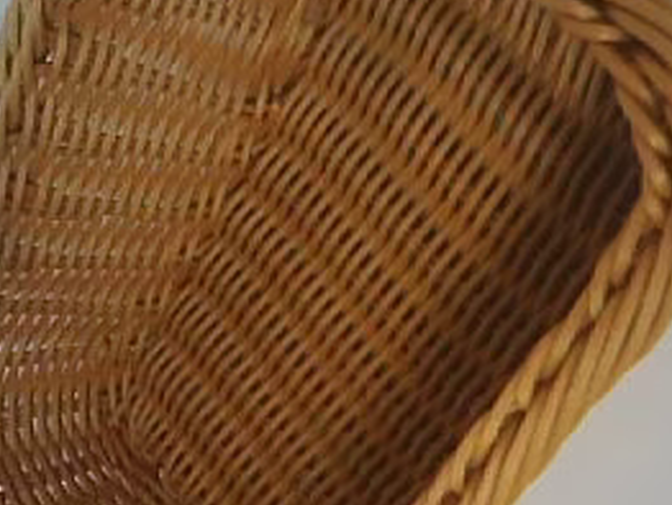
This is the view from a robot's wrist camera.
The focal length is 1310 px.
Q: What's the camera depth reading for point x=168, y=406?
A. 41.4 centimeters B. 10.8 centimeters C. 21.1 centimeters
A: A. 41.4 centimeters
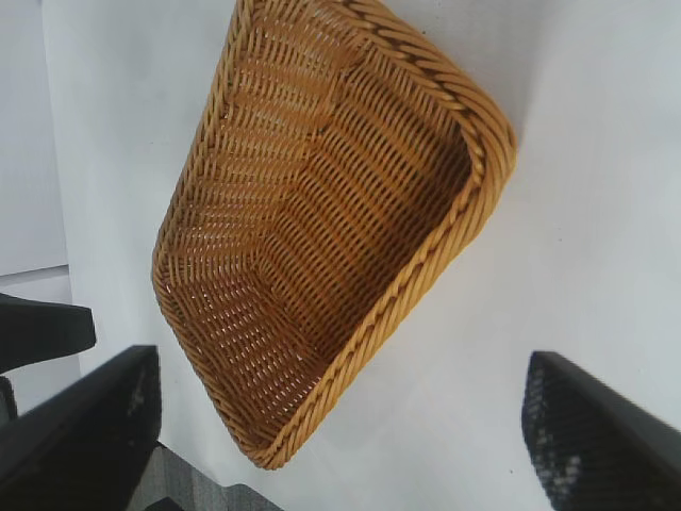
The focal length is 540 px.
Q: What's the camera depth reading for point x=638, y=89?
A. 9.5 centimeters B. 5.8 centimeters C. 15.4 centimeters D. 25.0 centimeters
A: D. 25.0 centimeters
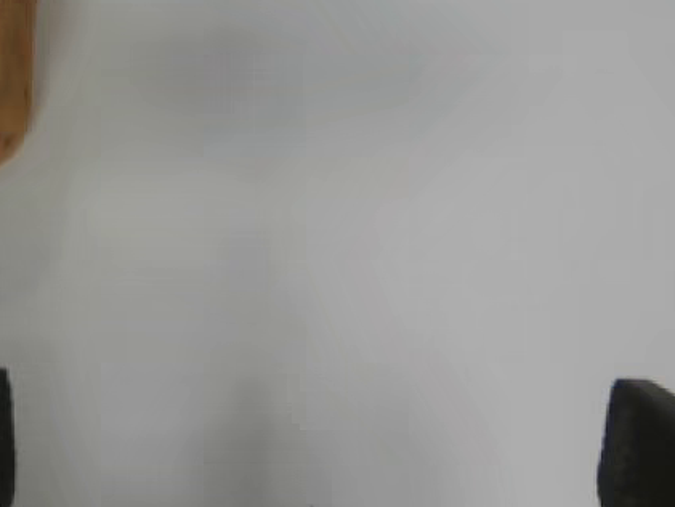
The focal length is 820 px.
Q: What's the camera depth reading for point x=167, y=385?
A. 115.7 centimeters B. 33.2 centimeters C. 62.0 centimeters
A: B. 33.2 centimeters
